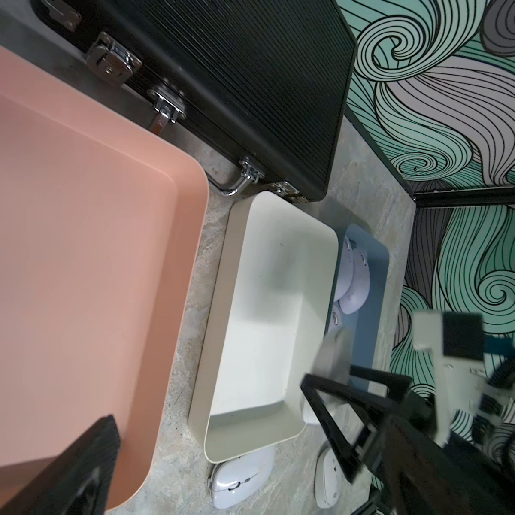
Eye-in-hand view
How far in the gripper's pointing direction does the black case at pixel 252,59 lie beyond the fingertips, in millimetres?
~238 mm
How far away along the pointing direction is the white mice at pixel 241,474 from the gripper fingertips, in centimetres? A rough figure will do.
~14 cm
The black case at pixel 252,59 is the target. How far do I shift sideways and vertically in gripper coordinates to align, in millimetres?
3 mm right and 123 mm up
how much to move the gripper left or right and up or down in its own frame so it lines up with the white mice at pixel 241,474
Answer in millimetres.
9 mm left and 282 mm down
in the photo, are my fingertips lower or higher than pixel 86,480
higher
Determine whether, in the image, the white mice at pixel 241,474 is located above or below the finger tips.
below
